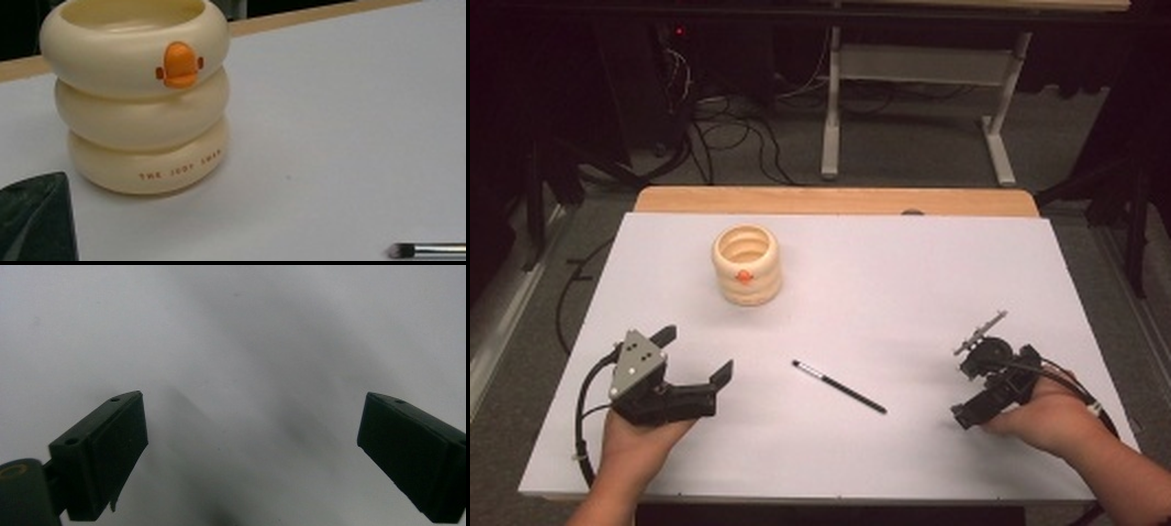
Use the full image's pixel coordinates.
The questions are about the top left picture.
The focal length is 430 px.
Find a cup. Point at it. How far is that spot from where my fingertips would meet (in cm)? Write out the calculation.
Where the fingertips would meet: pixel (277, 196), depth ≈ 11.4 cm
Cup: pixel (139, 87), depth ≈ 21.0 cm
Forward = object depth − fingertip depth = 21.0 − 11.4 = 9.6 cm
Right of the fingertips ≈ -6.0 cm
Down from the fingertips ≈ -4.7 cm
Straight-line distance = √(forward² + right² + down²) = √(9.6² + (-6.0)² + (-4.7)²) = 12.3 cm
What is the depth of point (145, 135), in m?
0.23
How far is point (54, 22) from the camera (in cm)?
21.8
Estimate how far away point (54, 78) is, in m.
0.39
